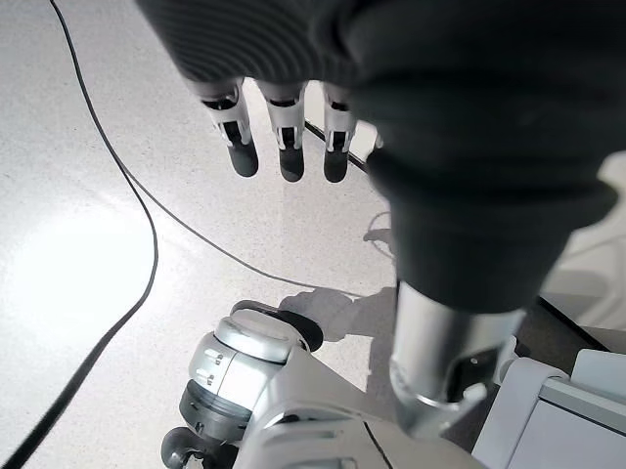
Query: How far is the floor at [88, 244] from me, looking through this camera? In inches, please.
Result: about 22.8 inches
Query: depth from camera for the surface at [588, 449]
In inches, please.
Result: about 15.8 inches
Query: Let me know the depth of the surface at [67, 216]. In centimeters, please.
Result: about 58.1 centimeters
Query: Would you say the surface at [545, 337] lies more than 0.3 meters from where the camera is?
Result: yep
